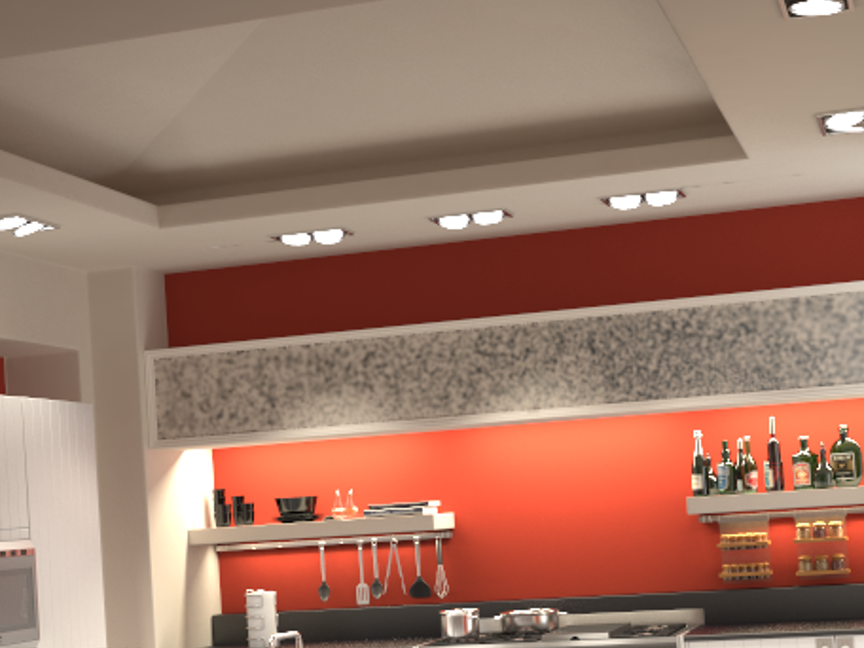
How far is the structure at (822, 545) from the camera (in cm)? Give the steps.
Edge pixels: (823, 511), (823, 579)
Actual size ≈ 33.3 cm
Size in pixels = 579 - 511 = 68 px
Focal length ≈ 1680 px
Depth = focal length * actual size / size in pixels = 1680 * 33.3 / 68 = 822.7 cm
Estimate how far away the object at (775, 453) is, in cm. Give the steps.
Edge pixels: (770, 416), (777, 491)
Actual size ≈ 37.0 cm
Size in pixels = sqrt((777 - 770)^2 + (491 - 416)^2) = 75 px
Depth = focal length * actual size / size in pixels = 1680 * 37.0 / 75 = 828.8 cm
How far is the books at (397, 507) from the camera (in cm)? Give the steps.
Edge pixels: (365, 510), (439, 506)
Actual size ≈ 38.9 cm
Size in pixels = sqrt((439 - 365)^2 + (510 - 506)^2) = 74 px
Depth = focal length * actual size / size in pixels = 1680 * 38.9 / 74 = 883.1 cm
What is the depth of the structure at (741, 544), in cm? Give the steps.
Edge pixels: (745, 514), (745, 581)
Actual size ≈ 33.5 cm
Size in pixels = 581 - 514 = 67 px
Depth = focal length * actual size / size in pixels = 1680 * 33.5 / 67 = 840.0 cm
